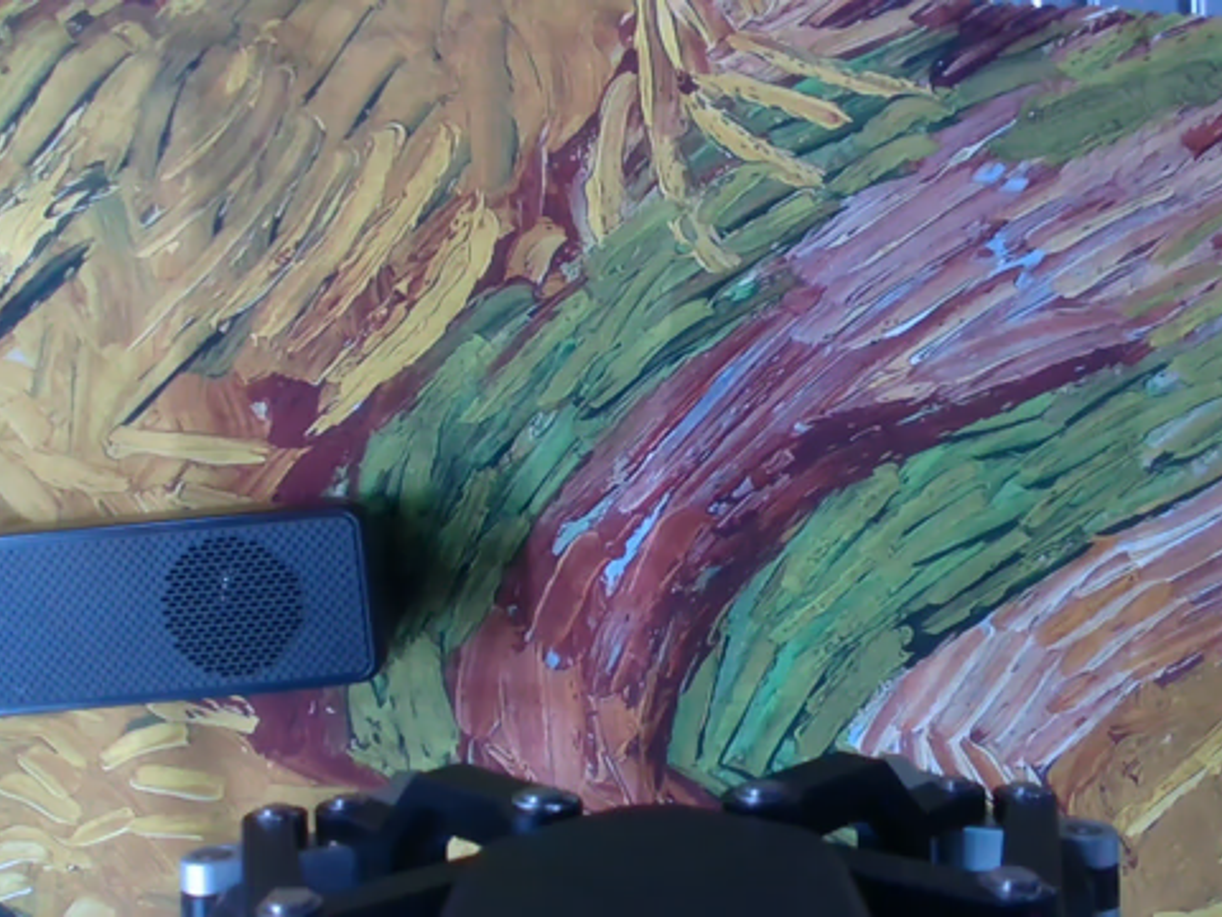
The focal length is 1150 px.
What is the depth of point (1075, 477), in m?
0.432
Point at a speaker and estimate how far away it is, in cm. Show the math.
Pixel: (159, 610)
Opposite edges: (100, 527), (115, 704)
Span in the image = sqrt((115 - 100)^2 + (704 - 527)^2) = 178 px
Physical span: about 5.8 cm
Distance = focal length * physical span / span in the image = 1150 * 5.8 / 178 = 37.5 cm
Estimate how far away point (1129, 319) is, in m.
0.432
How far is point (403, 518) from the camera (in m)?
0.425
